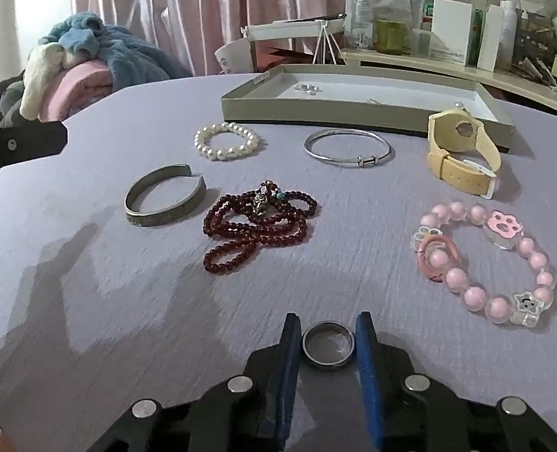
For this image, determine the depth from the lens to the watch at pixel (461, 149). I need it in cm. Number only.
23.4

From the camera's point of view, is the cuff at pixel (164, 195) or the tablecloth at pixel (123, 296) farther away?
cuff

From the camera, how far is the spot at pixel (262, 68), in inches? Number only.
32.0

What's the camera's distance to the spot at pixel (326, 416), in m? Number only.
0.099

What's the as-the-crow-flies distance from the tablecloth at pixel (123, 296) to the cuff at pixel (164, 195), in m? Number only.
0.096

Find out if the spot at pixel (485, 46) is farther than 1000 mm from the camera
No.

